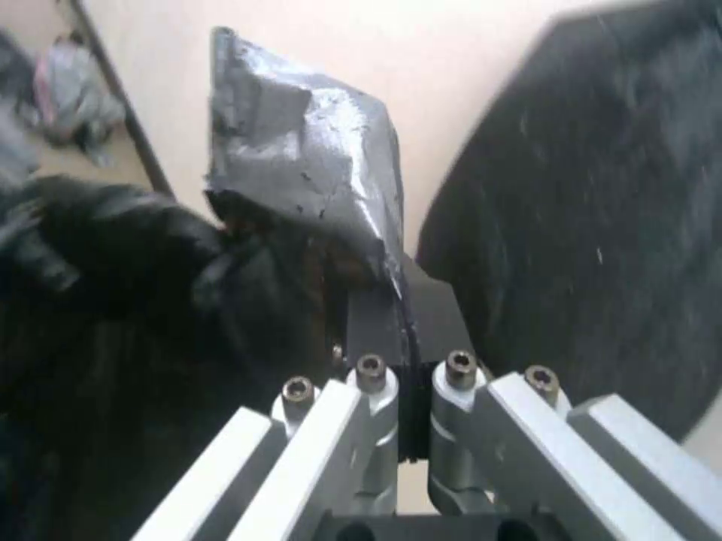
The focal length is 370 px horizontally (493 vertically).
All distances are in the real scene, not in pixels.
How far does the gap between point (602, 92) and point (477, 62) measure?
15.1 centimetres

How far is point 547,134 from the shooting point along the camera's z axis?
38.7cm

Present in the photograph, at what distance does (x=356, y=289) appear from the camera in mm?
127

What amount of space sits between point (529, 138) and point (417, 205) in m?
0.169

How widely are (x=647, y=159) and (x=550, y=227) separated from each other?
0.093m

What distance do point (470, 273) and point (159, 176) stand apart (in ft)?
3.110

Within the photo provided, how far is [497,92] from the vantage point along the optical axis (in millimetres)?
449

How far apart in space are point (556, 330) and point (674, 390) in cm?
10.1

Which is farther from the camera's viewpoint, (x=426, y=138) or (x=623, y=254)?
(x=426, y=138)

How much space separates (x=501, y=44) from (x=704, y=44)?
188mm

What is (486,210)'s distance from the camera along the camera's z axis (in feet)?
1.374

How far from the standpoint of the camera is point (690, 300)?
31.8 centimetres

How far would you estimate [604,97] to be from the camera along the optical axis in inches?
14.34

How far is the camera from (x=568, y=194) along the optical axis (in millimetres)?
371

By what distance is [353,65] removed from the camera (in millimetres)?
589

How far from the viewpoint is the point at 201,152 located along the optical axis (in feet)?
2.921

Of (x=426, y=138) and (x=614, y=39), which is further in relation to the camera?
(x=426, y=138)

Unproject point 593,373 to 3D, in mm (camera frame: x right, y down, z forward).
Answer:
(221, 75, 350)

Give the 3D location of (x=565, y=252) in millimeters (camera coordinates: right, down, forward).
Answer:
(204, -14, 369)

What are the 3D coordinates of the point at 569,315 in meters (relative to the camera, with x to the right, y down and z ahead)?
(0.205, 0.034, 0.363)

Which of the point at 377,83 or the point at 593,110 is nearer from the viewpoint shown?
the point at 593,110
